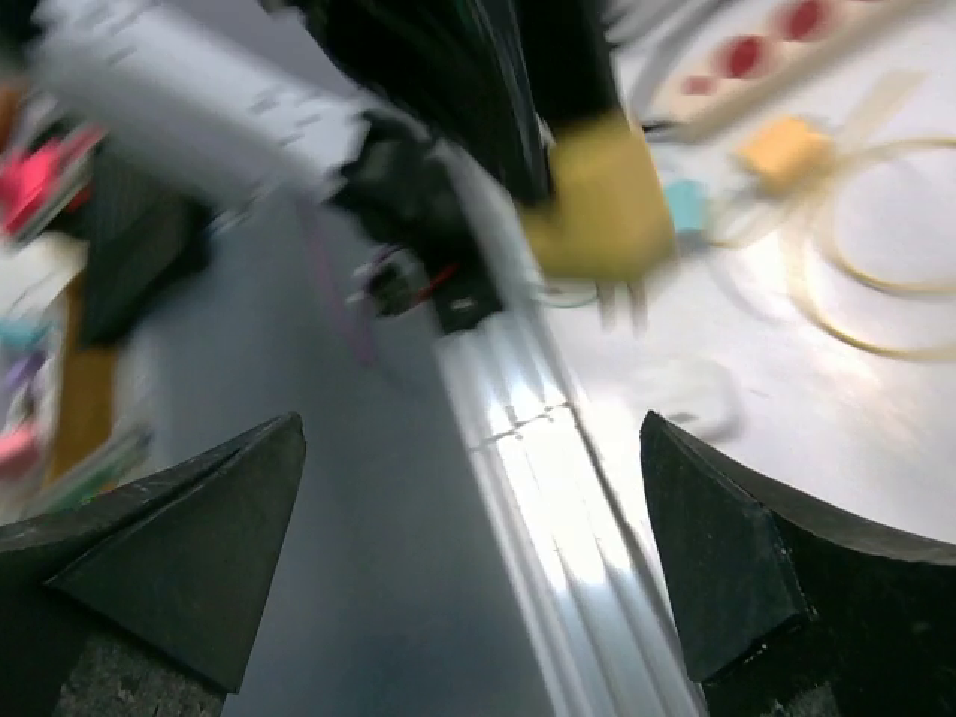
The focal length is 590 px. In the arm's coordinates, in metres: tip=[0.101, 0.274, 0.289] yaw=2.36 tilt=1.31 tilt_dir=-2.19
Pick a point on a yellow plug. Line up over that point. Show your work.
Yellow plug: pixel (596, 202)
Where the gripper would land: (716, 528)
Offset right in the image ≈ 0.039 m, ignoring height (the point only appears left of the landing spot because of the viewpoint)
Offset up in the image ≈ 0.054 m
Image right, in the arm's axes = (cos(yaw), sin(yaw)) = (cos(2.36), sin(2.36)) = (-0.710, 0.704)
Image up, in the arm's axes = (-sin(yaw), cos(yaw)) = (-0.704, -0.710)
Move = offset right * image right + offset up * image up = 0.039 * (-0.710, 0.704) + 0.054 * (-0.704, -0.710) = (-0.066, -0.011) m
Goal = tip + move = (0.101, 0.274) + (-0.066, -0.011) = (0.035, 0.263) m
Distance to move = sqrt((-0.066)^2 + (-0.011)^2) = 0.067 m
Lined up before the move (within 0.02 m)? 0.067 >= 0.02, so no
